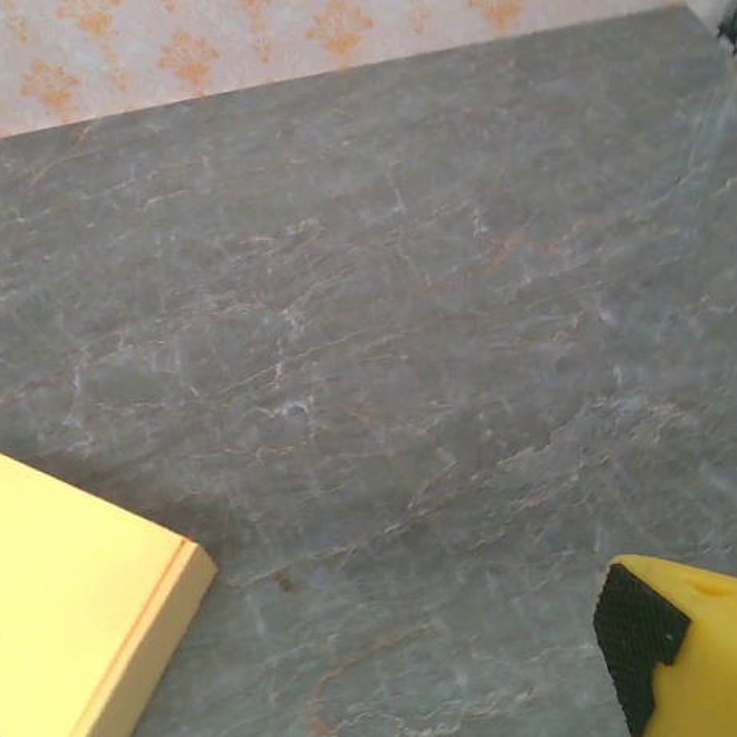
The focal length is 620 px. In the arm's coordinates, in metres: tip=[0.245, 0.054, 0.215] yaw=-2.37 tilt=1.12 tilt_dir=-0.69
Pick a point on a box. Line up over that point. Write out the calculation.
Box: at (96, 590)
Going straight down, the gripper lands at: (399, 735)
Error right in the image ≈ -0.126 m
Error up in the image ≈ 0.056 m
Image right, in the arm's axes = (cos(yaw), sin(yaw)) = (cos(-2.37), sin(-2.37)) = (-0.717, -0.697)
Image up, in the arm's axes = (-sin(yaw), cos(yaw)) = (0.697, -0.717)
Move = error right * image right + error up * image up = -0.126 * (-0.717, -0.697) + 0.056 * (0.697, -0.717) = (0.129, 0.048) m
Goal = tip + move = (0.245, 0.054) + (0.129, 0.048) = (0.374, 0.102) m
Distance to move = sqrt(0.129^2 + 0.048^2) = 0.138 m
Already lined up (within 0.02 m)? 0.138 >= 0.02, so no
